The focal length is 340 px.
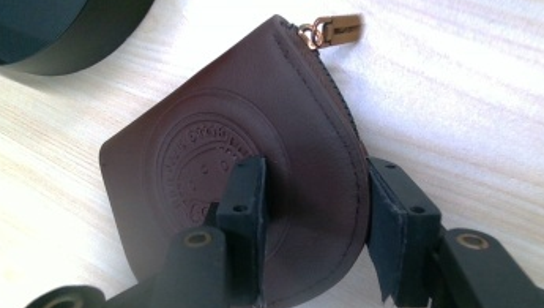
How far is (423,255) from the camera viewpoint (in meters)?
0.072

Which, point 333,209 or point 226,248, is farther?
point 333,209

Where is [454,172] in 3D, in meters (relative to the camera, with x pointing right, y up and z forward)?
(0.069, -0.007, 0.126)

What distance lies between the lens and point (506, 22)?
0.119 m

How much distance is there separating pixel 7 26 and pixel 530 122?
0.823ft

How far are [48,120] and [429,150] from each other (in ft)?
0.620

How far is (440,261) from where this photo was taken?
0.067 meters

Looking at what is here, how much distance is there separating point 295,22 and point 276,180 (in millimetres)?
78

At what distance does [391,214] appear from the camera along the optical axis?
2.95 inches

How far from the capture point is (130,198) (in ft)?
0.416

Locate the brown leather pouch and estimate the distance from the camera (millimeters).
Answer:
[309,171], 92 millimeters

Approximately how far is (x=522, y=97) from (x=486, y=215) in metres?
0.044

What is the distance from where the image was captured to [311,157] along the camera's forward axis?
91mm

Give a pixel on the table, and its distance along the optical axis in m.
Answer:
[517, 93], 0.118 m

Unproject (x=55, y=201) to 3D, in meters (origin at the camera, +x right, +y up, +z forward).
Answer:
(-0.117, -0.026, 0.188)

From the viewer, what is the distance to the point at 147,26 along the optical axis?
0.164 metres

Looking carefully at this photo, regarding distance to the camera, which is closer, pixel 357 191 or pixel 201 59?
pixel 357 191

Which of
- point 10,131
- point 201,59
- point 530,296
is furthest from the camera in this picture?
point 10,131

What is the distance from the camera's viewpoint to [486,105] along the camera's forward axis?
0.122m
